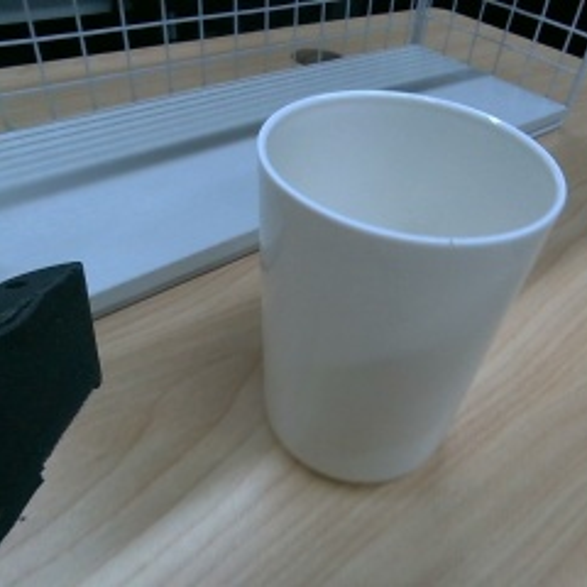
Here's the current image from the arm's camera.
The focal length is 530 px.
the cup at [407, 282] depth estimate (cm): 11.2
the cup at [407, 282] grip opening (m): 0.063
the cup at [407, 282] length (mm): 116
